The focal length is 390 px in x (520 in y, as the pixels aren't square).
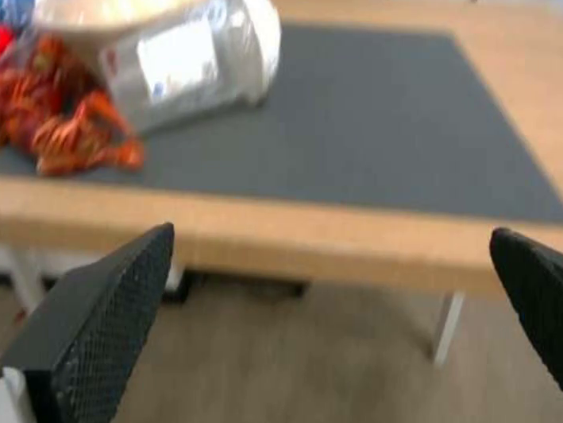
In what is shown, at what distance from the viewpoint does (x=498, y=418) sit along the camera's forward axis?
0.98 m

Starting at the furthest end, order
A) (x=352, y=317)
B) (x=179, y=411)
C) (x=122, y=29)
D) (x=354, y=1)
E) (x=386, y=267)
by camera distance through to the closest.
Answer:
1. (x=352, y=317)
2. (x=179, y=411)
3. (x=354, y=1)
4. (x=122, y=29)
5. (x=386, y=267)

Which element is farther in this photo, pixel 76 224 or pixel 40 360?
pixel 76 224

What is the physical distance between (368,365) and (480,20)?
0.74 m

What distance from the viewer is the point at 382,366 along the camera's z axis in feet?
3.58

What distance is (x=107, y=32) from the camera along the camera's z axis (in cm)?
33.0

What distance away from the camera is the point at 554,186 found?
288mm

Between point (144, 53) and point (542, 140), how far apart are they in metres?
0.36

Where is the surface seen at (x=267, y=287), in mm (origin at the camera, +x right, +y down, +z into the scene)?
(-46, 194, 1299)

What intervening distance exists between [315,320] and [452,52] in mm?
813

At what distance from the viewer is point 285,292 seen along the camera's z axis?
128.2cm

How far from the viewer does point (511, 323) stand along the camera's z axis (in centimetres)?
119.6

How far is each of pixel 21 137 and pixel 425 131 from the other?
341 millimetres

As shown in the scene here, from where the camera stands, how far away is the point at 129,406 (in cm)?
100.4

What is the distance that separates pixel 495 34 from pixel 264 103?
421mm

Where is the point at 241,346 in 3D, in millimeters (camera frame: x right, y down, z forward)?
(-118, 300, 1135)

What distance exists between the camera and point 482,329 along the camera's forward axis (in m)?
1.18

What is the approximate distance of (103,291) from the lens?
0.273ft

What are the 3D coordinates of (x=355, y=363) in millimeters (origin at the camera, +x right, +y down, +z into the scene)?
(215, 332, 1096)

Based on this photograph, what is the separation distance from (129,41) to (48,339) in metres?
0.29

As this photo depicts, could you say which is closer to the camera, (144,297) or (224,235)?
(144,297)

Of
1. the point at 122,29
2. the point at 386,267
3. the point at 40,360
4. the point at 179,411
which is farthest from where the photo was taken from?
the point at 179,411

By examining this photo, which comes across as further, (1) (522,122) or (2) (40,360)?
(1) (522,122)
